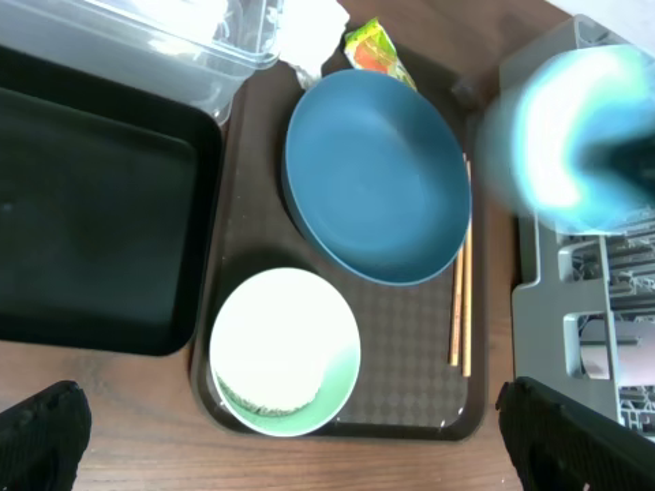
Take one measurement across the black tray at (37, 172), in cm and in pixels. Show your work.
Real span ≈ 18.9 cm
Opposite edges: (11, 339), (38, 61)
Span in the image = √((38 − 11)² + (339 − 61)²) = 279 px
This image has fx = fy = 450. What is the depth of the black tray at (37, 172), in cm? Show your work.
Distance = focal length × real span ÷ span in the image = 450 × 18.9 ÷ 279 = 30.5 cm
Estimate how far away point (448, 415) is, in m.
0.427
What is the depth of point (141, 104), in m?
0.332
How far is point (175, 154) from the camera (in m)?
0.362
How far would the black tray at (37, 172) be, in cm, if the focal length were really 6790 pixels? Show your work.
Distance = focal length × real span ÷ span in the image = 6790 × 18.9 ÷ 279 = 460.0 cm
